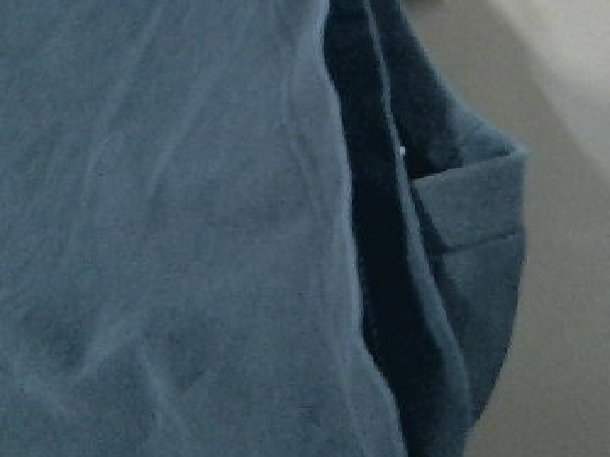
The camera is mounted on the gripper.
What is the depth value of pixel (x=39, y=312) (mm)? Don't use digits. Two hundred sixty-three millimetres.
what is distance of pixel (x=287, y=71) to the camera
In mm, please. Don't use digits. Two hundred forty-six millimetres.
Check which of pixel (x=576, y=178) and pixel (x=175, y=181) is farther from the camera. Pixel (x=175, y=181).
Distance of pixel (x=497, y=434) from the lens (mm)? Don't use digits. One hundred eighty-nine millimetres.
